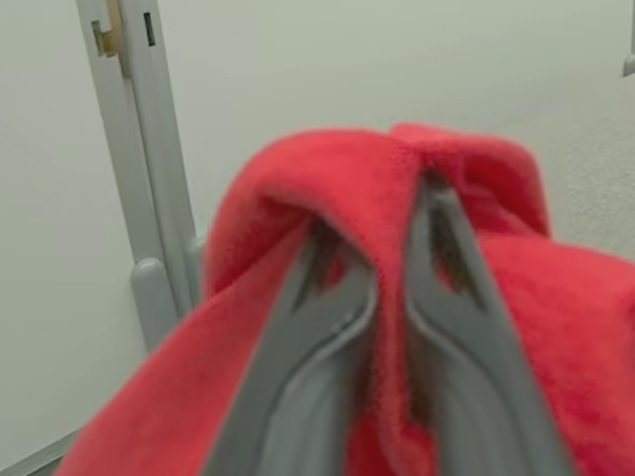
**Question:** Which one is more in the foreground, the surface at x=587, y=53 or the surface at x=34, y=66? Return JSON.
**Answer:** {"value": "surface at x=34, y=66"}

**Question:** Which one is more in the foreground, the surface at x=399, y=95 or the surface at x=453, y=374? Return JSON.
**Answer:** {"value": "surface at x=453, y=374"}

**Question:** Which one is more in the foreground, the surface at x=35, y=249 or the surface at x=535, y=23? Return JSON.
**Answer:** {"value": "surface at x=35, y=249"}

